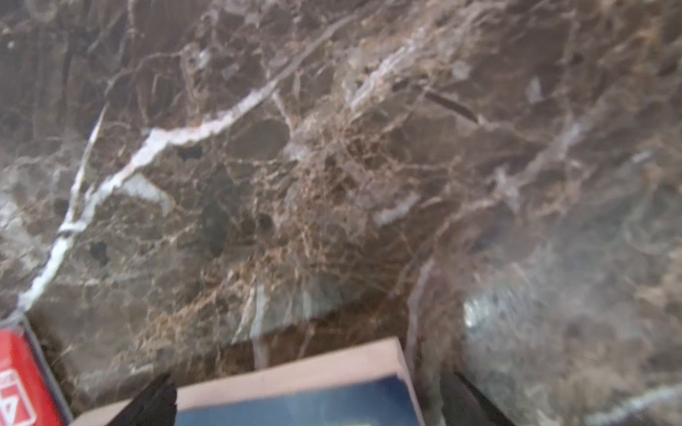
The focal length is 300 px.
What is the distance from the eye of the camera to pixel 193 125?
9.2cm

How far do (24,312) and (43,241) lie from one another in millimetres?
31

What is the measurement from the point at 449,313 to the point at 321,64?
0.272 feet

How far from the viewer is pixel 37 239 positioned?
0.333 ft

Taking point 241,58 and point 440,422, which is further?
point 440,422

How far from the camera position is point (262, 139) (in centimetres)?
9.2

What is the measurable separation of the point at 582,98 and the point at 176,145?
12.1cm

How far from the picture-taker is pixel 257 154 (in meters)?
0.09

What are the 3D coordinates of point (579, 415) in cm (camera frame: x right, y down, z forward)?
(7.5, 6.0, 11.0)

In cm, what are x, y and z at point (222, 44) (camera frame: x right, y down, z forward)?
(-3.7, -4.9, 8.7)

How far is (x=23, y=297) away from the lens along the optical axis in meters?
0.11

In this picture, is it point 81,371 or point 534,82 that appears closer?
point 534,82

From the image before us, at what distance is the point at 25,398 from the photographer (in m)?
0.10

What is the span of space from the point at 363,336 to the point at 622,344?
0.08 metres

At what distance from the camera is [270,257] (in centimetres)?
10.0

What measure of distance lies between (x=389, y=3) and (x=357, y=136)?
0.04 metres

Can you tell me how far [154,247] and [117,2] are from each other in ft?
0.25

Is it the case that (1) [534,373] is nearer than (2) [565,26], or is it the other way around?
(2) [565,26]

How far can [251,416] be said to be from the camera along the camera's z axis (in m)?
0.10

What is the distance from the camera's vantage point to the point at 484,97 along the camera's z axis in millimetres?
90

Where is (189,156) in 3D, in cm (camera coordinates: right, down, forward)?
(-5.0, -1.7, 9.4)
